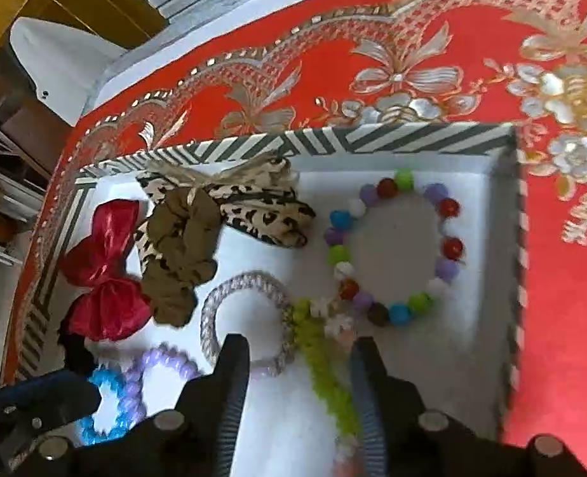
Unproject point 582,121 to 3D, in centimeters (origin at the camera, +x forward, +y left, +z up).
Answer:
(14.5, -14.1, 5.8)

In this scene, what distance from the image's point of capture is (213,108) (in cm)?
29.5

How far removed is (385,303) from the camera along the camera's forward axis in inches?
6.41

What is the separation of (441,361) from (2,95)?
111.6cm

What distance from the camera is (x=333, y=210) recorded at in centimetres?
19.6

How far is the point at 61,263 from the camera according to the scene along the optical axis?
268mm

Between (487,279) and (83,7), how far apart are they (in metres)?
1.10

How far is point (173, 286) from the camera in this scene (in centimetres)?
21.3

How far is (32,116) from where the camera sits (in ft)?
2.71

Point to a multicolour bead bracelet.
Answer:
[445, 250]

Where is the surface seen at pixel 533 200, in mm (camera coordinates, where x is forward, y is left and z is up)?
(148, -106, 17)

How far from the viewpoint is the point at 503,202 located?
14.9cm

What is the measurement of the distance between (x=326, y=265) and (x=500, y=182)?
0.297ft

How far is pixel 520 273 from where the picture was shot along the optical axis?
0.361 ft

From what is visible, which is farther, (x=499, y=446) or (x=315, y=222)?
(x=315, y=222)

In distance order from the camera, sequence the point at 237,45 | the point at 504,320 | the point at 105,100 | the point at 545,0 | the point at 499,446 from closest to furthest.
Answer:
the point at 499,446, the point at 504,320, the point at 545,0, the point at 237,45, the point at 105,100

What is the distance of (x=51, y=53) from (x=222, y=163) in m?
0.73

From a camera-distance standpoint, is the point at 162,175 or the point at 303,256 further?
the point at 162,175
